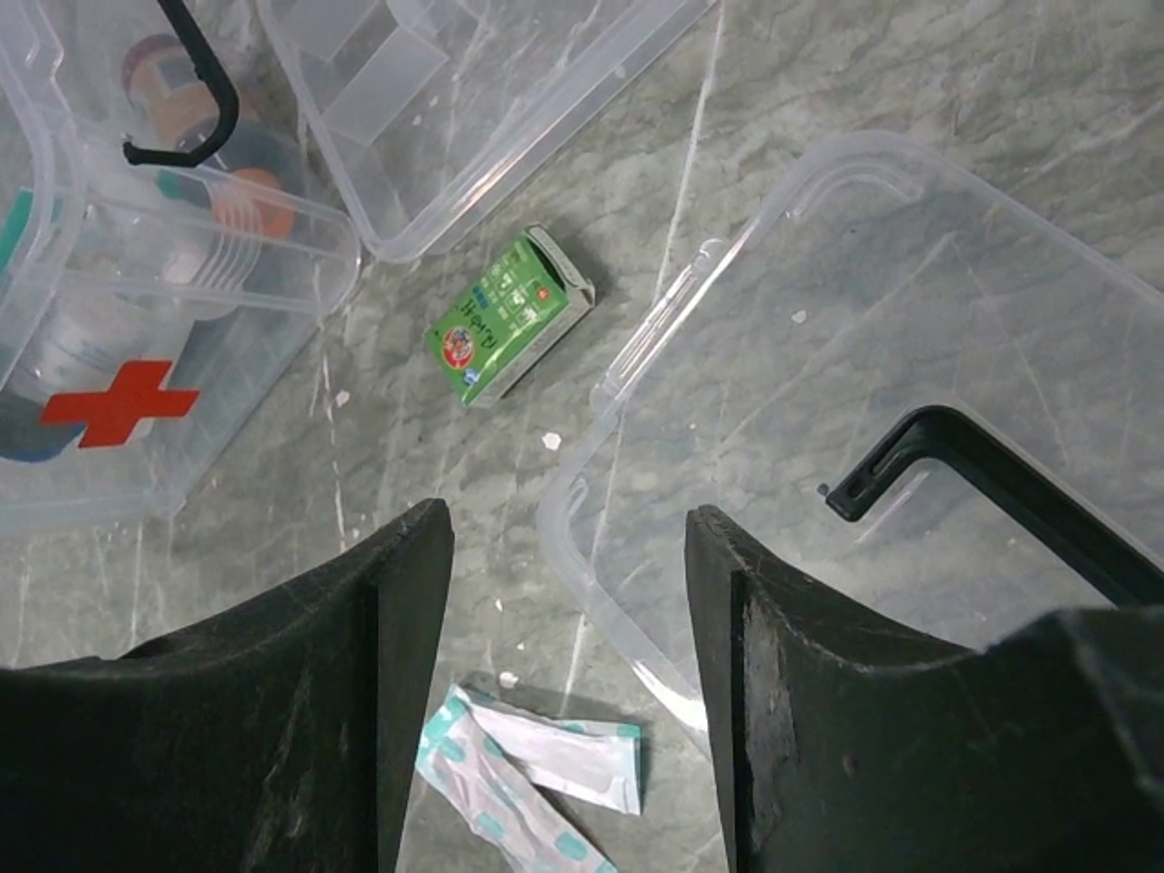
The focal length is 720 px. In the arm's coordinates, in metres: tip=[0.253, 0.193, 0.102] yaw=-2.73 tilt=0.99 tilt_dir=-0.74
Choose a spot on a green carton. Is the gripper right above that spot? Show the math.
Green carton: at (531, 295)
Spot straight below the gripper: (737, 481)
Error right in the picture ~ -0.064 m
Error up in the picture ~ 0.062 m
Picture right, in the arm's axes = (cos(yaw), sin(yaw)) = (cos(-2.73), sin(-2.73)) = (-0.916, -0.400)
Picture up, in the arm's axes = (-sin(yaw), cos(yaw)) = (0.400, -0.916)
Move = error right * picture right + error up * picture up = -0.064 * (-0.916, -0.400) + 0.062 * (0.400, -0.916) = (0.083, -0.031) m
New position = tip + move = (0.253, 0.193) + (0.083, -0.031) = (0.336, 0.162) m
Length of the move = sqrt(0.083**2 + (-0.031)**2) = 0.089 m
Lined up (within 0.02 m)? 0.089 >= 0.02, so no
